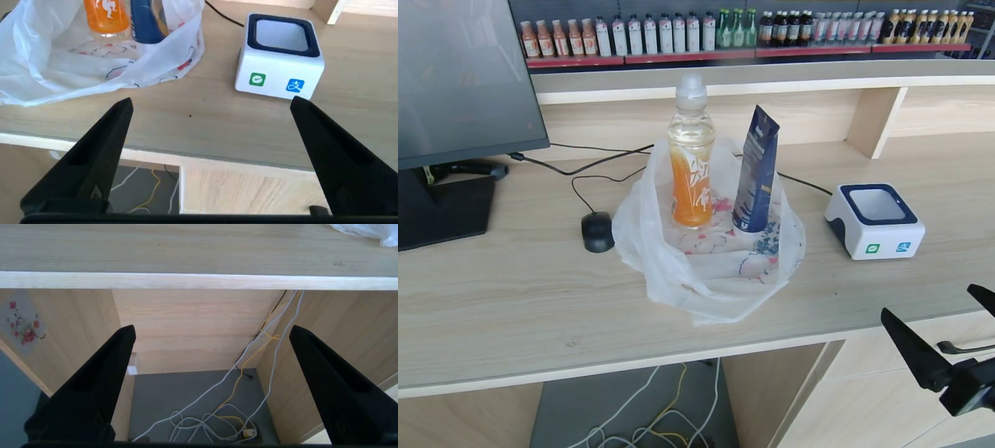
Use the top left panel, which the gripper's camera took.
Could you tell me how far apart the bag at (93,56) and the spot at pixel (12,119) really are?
Straight line: 14.8 cm.
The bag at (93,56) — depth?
Estimated at 32.5 cm.
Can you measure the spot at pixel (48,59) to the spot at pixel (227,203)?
Somewhere around 32.9 cm.
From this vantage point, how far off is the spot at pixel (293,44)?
Looks like 27.1 cm.
